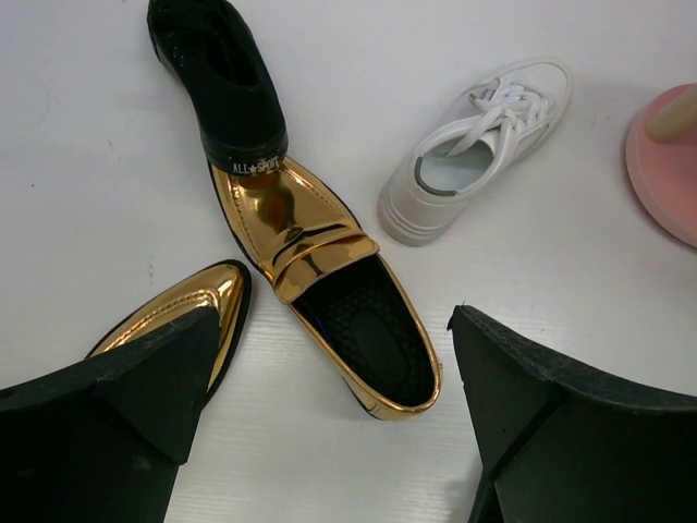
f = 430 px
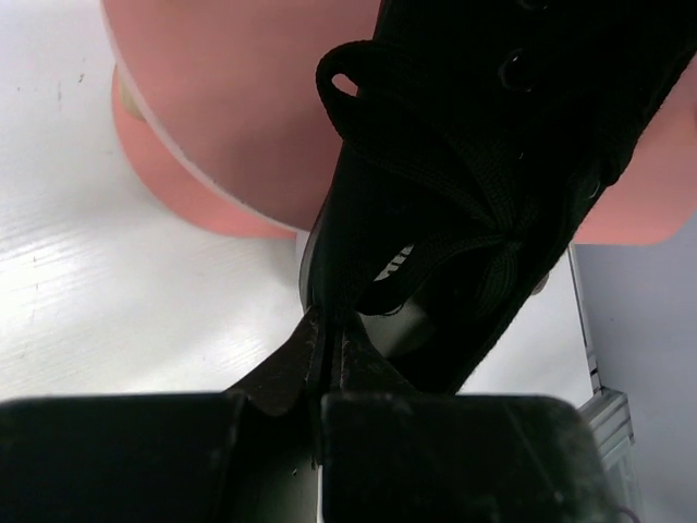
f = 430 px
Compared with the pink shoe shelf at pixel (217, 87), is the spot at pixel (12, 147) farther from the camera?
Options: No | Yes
Yes
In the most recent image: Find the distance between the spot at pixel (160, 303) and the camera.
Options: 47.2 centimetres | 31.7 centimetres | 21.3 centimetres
31.7 centimetres
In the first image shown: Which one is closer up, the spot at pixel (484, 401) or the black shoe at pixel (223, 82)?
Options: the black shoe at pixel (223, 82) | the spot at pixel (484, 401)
the spot at pixel (484, 401)
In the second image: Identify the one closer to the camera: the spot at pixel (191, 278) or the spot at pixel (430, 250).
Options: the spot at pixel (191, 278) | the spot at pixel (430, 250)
the spot at pixel (430, 250)
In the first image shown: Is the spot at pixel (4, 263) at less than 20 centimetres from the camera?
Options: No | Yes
No
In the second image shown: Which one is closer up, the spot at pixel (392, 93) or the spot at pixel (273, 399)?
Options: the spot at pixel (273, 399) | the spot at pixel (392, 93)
the spot at pixel (273, 399)
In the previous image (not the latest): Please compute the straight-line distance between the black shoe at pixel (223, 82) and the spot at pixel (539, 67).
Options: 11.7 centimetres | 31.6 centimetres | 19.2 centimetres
31.6 centimetres
